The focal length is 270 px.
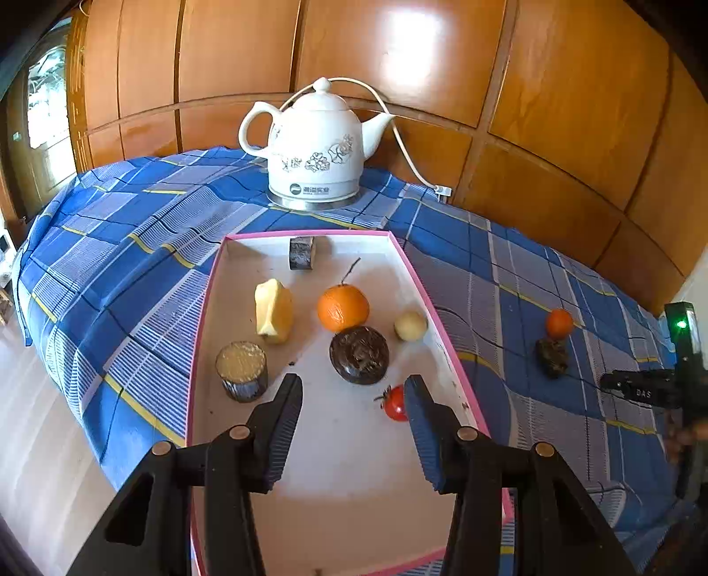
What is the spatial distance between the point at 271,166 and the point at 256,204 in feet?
0.207

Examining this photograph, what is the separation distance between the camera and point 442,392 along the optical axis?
7.77 inches

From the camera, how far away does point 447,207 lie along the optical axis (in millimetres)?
458

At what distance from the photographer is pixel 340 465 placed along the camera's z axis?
15.5 centimetres

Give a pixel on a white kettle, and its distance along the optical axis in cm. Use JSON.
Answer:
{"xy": [313, 145], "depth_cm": 30.8}

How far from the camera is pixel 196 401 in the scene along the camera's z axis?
15.0cm

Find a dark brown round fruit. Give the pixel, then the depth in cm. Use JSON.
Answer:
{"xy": [359, 355], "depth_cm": 18.7}

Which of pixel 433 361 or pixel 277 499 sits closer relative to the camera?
pixel 277 499

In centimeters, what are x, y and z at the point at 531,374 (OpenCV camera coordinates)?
(18.6, 6.7, 23.1)

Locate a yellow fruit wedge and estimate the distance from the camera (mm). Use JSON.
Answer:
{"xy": [273, 317], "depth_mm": 191}

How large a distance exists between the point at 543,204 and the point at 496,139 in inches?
6.42

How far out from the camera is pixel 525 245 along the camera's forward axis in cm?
42.0

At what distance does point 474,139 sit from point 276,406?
531 millimetres

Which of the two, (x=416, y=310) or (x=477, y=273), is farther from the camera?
(x=477, y=273)

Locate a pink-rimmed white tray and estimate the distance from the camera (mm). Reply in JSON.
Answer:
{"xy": [208, 309], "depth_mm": 200}

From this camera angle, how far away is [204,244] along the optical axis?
0.969 feet

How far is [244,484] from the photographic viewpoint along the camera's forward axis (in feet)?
0.190

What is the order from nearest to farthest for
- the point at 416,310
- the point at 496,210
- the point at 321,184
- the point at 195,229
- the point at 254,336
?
the point at 254,336 < the point at 416,310 < the point at 195,229 < the point at 321,184 < the point at 496,210

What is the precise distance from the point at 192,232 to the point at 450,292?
321 millimetres

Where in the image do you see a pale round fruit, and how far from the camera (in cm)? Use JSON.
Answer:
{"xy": [410, 325], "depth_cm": 21.9}

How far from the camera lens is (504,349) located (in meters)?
0.249

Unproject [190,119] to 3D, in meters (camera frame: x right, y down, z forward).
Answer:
(-0.431, -0.507, 0.500)

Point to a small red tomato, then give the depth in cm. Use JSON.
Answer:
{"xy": [394, 402], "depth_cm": 17.0}
